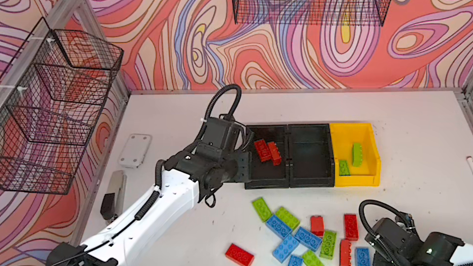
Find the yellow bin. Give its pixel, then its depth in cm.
(343, 141), 111.2 cm
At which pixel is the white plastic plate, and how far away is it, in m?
(137, 147), 1.073 m
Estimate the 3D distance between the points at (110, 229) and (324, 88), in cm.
93.9
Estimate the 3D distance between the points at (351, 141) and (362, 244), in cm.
32.5
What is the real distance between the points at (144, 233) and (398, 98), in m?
1.007
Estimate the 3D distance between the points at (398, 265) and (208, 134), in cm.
40.5
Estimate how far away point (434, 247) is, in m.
0.608
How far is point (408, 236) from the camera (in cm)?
66.2
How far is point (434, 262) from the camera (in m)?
0.583
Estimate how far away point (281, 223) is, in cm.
91.2
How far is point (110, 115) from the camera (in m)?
1.193
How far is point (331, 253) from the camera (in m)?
0.873
